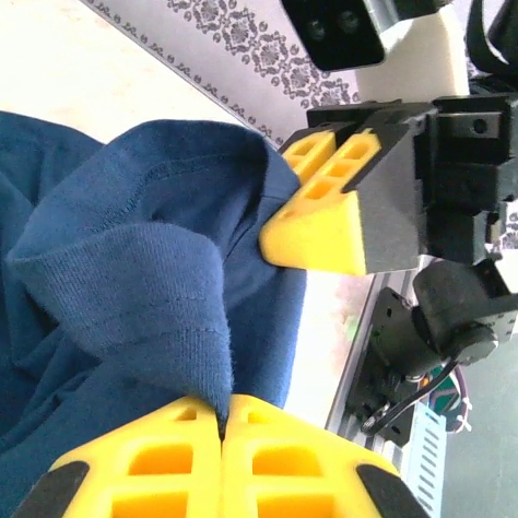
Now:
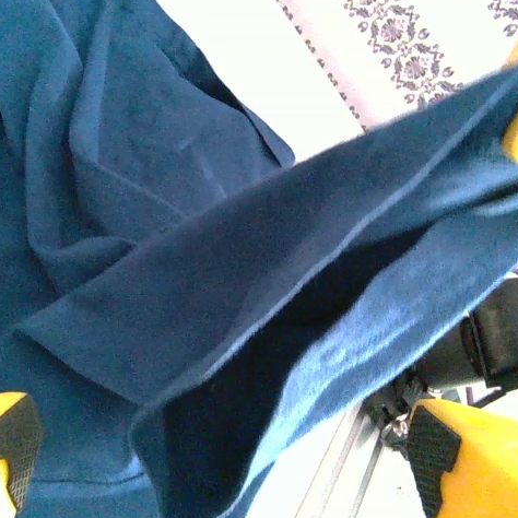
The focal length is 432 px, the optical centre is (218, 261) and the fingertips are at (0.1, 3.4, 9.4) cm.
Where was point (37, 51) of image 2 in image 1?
out of view
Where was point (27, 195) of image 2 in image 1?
[9, 322]
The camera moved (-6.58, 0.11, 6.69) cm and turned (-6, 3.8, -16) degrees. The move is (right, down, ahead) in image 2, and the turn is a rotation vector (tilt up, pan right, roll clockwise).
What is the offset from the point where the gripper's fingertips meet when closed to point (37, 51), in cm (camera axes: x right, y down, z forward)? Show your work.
In image 1: out of view, so can't triangulate
Depth by eye ≈ 24.4 cm
Right of the camera ≈ -10.4 cm
Down from the camera ≈ -12.0 cm
Offset = (right, down, depth) - fingertips = (-10.4, -12.0, 24.4) - (0.1, 3.4, 9.4) = (-10.5, -15.4, 15.0) cm
Between the fingers? no
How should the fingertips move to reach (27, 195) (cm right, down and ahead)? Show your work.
In image 1: (9, 322)
Lens distortion: small
With the camera's turn undone = (9, 322) rotated by (6, -3.8, 16) degrees = (-30, 212)
Disparity in x = -30 - 27 = -57 px
Pixels from centre = -30 - 218 = -248 px
Depth = (focal length × move right - pixels from centre × move ahead) / disparity = (432 × (-6.58) - (-248) × 6.69) / (-57) = (-2842.56 - (-1659.12)) / (-57) = -1183.44 / (-57) = 20.8 cm
Right of the camera = (x - centre x) × depth / focal length = (27 - 218) × 20.8 / 432 = -9.2 cm
Down from the camera = (y - centre y) × depth / focal length = (195 - 261) × 20.8 / 432 = -3.2 cm
Offset = (right, down, depth) - fingertips = (-9.2, -3.2, 20.8) - (0.1, 3.4, 9.4) = (-9.3, -6.6, 11.4) cm
Between the fingers? no
